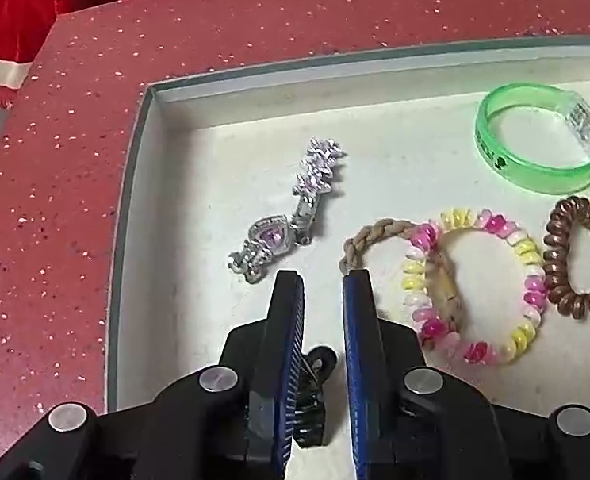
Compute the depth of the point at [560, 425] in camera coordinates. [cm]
6.8

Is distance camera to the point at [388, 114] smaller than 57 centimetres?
Yes

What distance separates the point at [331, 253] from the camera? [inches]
8.4

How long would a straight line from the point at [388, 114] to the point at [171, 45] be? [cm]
17.2

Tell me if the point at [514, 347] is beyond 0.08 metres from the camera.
Yes

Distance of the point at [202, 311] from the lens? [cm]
20.4

